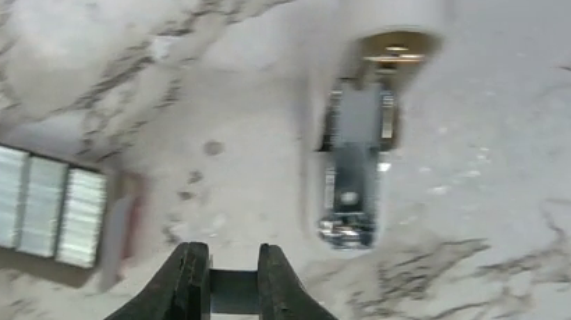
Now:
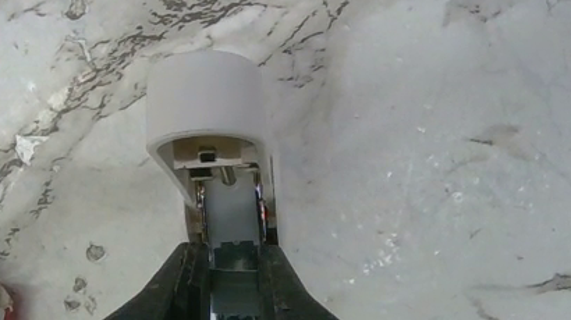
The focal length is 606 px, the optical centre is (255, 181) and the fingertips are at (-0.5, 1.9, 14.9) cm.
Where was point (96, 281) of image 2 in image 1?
[212, 175]
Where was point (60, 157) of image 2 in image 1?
[190, 58]
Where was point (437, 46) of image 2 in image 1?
out of view
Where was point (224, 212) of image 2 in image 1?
[350, 116]
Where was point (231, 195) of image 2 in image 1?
[359, 101]
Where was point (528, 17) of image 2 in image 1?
out of view
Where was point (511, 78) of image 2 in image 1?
out of view
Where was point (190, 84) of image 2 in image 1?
out of view
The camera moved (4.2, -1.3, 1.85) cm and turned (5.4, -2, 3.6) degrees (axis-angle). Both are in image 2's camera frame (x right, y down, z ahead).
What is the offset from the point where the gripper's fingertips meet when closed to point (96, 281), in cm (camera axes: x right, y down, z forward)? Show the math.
Same point in image 1: (212, 175)
Lens distortion: small
With the camera's turn undone = (212, 175) rotated by (-5.4, 2, -3.6) degrees = (235, 234)
Disparity in x = 235 - 96 = 139 px
Pixels from centre = 235 - 255 = -20 px
Depth = (focal length * move right - pixels from centre * move ahead) / disparity = (606 * 4.2 - (-20) * 1.85) / 139 = (2545.2 - (-37)) / 139 = 2582.2 / 139 = 18.6 cm
Right of the camera = (x - centre x) * depth / focal length = (96 - 255) * 18.6 / 606 = -4.9 cm
Down from the camera = (y - centre y) * depth / focal length = (281 - 181) * 18.6 / 606 = 3.1 cm
From the fingertips = (right, down, depth) - fingertips = (-4.9, 3.1, 18.6) - (-0.5, 1.9, 14.9) = (-4.4, 1.2, 3.7) cm
Between the fingers? no
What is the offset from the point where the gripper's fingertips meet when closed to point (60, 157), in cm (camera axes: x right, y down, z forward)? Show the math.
Same point in image 1: (190, 58)
Lens distortion: small
With the camera's turn undone = (190, 58) rotated by (-5.4, 2, -3.6) degrees = (206, 120)
Disparity in x = 206 - 60 = 146 px
Pixels from centre = 206 - 255 = -49 px
Depth = (focal length * move right - pixels from centre * move ahead) / disparity = (606 * 4.2 - (-49) * 1.85) / 146 = (2545.2 - (-90.65)) / 146 = 2635.85 / 146 = 18.1 cm
Right of the camera = (x - centre x) * depth / focal length = (60 - 255) * 18.1 / 606 = -5.8 cm
Down from the camera = (y - centre y) * depth / focal length = (157 - 181) * 18.1 / 606 = -0.7 cm
From the fingertips = (right, down, depth) - fingertips = (-5.8, -0.7, 18.1) - (-0.5, 1.9, 14.9) = (-5.3, -2.6, 3.2) cm
Between the fingers? no
